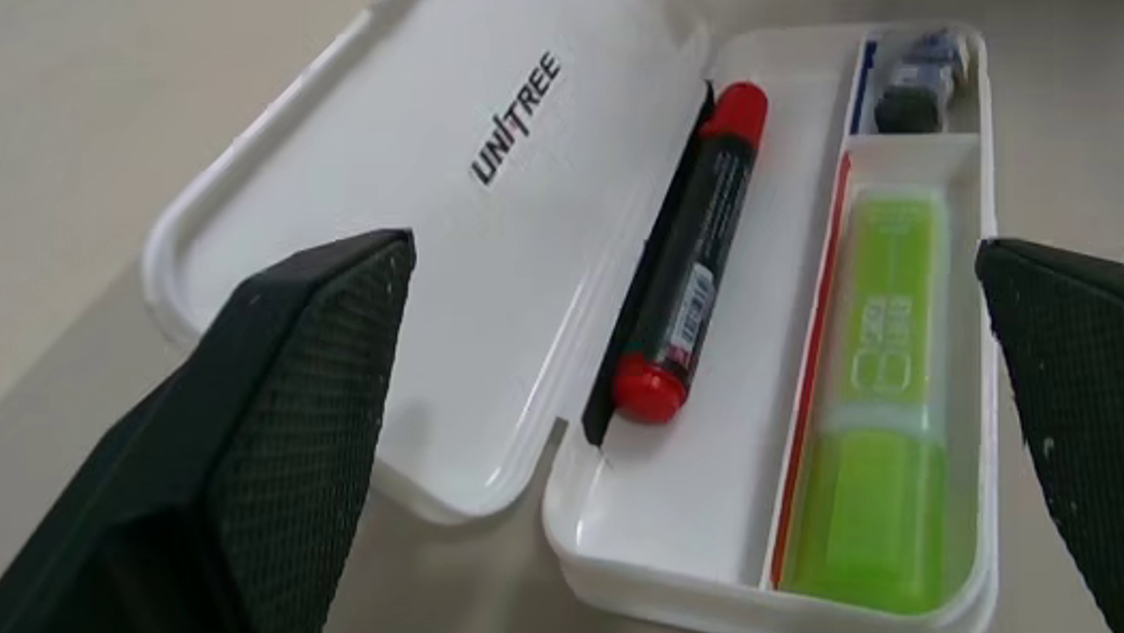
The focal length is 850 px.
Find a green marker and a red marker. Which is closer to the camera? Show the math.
Green marker: pixel (883, 386), depth ≈ 17.1 cm
Red marker: pixel (687, 253), depth ≈ 21.0 cm
Comparison: 17.1 < 21.0
Closer to the camera: green marker
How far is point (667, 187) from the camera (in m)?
0.234
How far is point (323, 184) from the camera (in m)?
0.168
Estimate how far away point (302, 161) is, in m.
0.167
